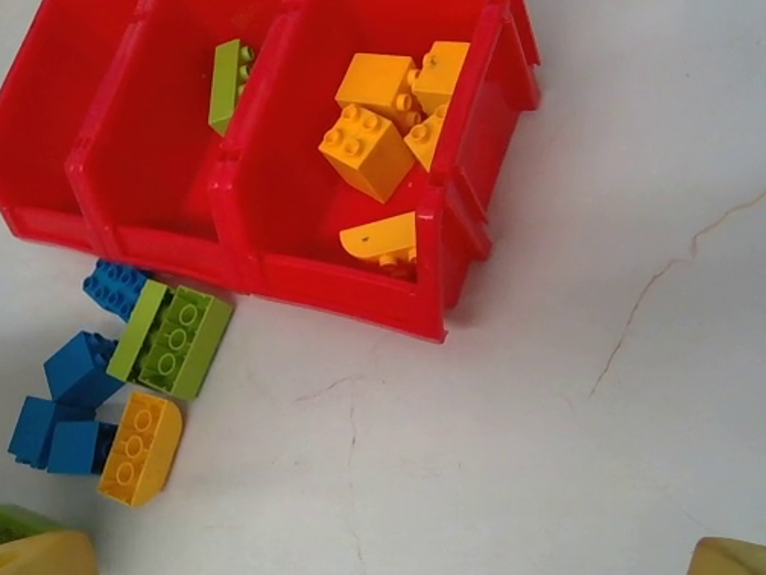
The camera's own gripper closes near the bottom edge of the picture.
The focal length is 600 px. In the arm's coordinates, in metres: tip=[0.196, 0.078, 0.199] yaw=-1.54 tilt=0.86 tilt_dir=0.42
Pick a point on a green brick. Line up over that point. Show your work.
Green brick: pixel (231, 55)
Where the gripper would land: (564, 550)
Gap right in the image ≈ -0.183 m
Gap up in the image ≈ 0.307 m
Image right, in the arm's axes = (cos(yaw), sin(yaw)) = (cos(-1.54), sin(-1.54)) = (0.031, -1.000)
Image up, in the arm's axes = (-sin(yaw), cos(yaw)) = (1.000, 0.031)
Move = gap right × image right + gap up × image up = -0.183 × (0.031, -1.000) + 0.307 × (1.000, 0.031) = (0.301, 0.193) m
Goal = tip + move = (0.196, 0.078) + (0.301, 0.193) = (0.497, 0.271) m
Distance to move = √(0.301² + 0.193²) = 0.358 m
Lined up before moving (within 0.02 m)? 0.358 ≥ 0.02, so no
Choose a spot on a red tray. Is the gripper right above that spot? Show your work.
Red tray: pixel (101, 157)
Where the gripper would land: (564, 550)
Gap right in the image ≈ -0.243 m
Gap up in the image ≈ 0.223 m
Image right, in the arm's axes = (cos(yaw), sin(yaw)) = (cos(-1.54), sin(-1.54)) = (0.031, -1.000)
Image up, in the arm's axes = (-sin(yaw), cos(yaw)) = (1.000, 0.031)
Move = gap right × image right + gap up × image up = -0.243 × (0.031, -1.000) + 0.223 × (1.000, 0.031) = (0.215, 0.250) m
Goal = tip + move = (0.196, 0.078) + (0.215, 0.250) = (0.411, 0.328) m
Distance to move = √(0.215² + 0.250²) = 0.330 m
Lined up (within 0.02 m)? 0.330 ≥ 0.02, so no
